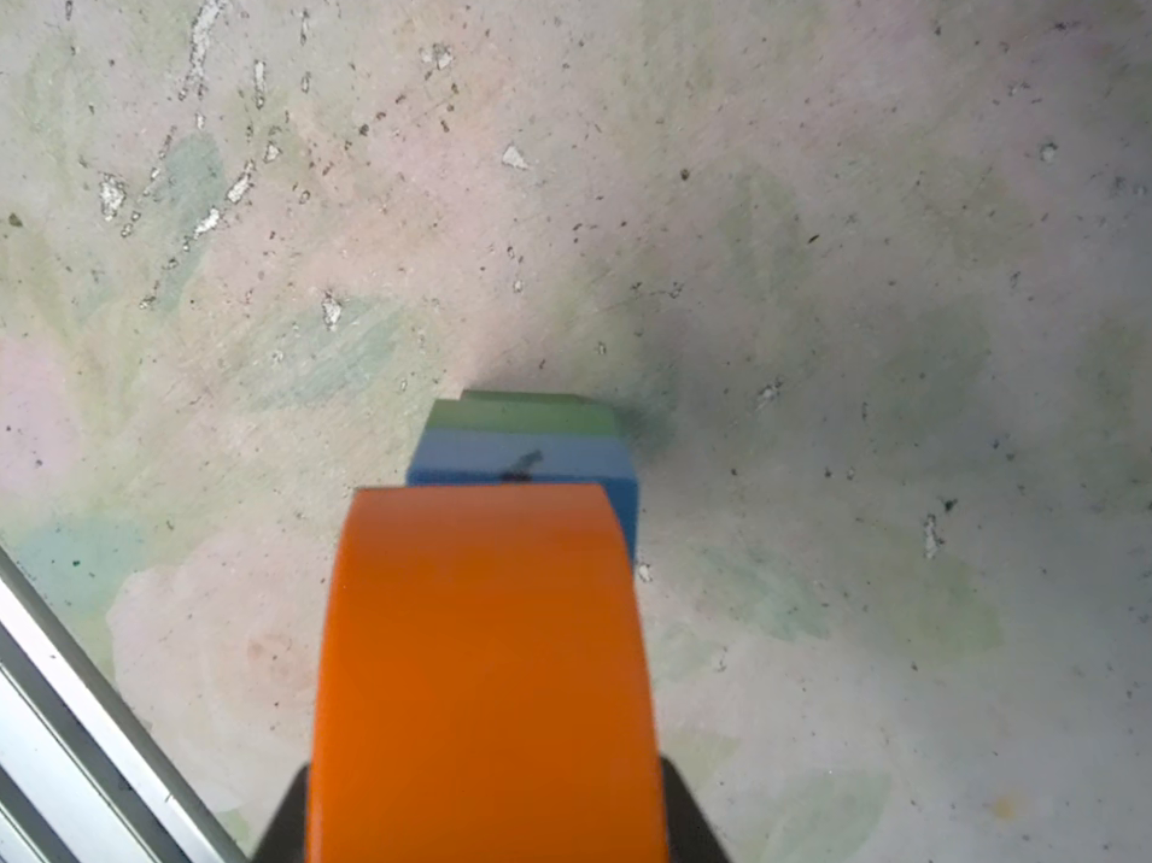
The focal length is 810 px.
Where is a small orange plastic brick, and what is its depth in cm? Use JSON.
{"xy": [484, 834], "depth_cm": 7.1}
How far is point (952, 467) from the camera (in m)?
0.223
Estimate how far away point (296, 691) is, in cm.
24.0
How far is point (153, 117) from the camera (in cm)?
21.9
